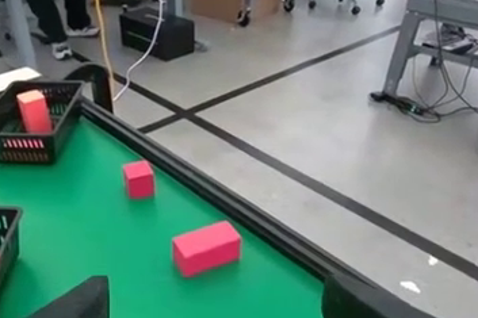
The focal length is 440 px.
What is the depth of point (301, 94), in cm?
260.8
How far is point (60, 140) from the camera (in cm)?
56.3
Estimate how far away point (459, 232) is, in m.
1.695
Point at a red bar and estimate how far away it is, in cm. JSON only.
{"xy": [205, 248], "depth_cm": 40.9}
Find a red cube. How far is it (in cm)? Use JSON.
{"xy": [138, 176], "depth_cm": 49.8}
